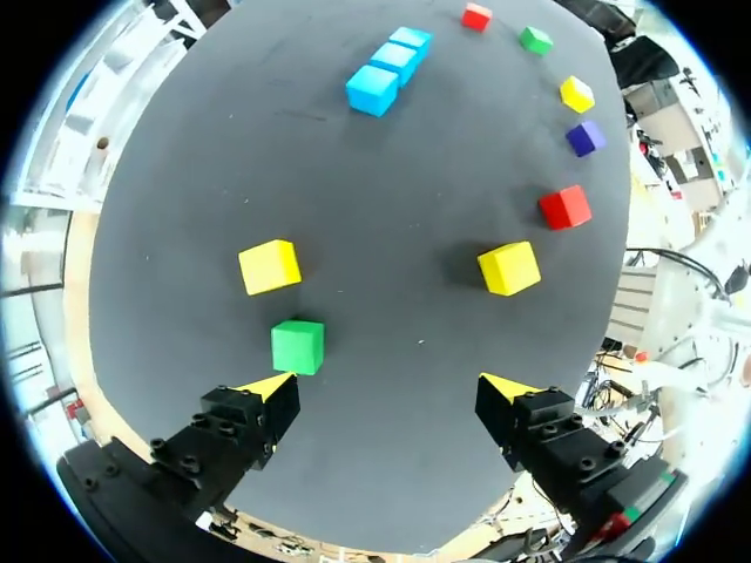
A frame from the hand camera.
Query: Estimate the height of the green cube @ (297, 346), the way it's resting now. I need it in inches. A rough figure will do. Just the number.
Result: 1
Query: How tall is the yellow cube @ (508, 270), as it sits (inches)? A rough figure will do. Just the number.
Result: 1
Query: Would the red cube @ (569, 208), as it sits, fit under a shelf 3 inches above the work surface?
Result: Yes.
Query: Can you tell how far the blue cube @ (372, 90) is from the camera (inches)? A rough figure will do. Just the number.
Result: 5
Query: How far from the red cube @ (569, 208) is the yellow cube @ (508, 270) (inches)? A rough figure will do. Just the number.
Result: 3
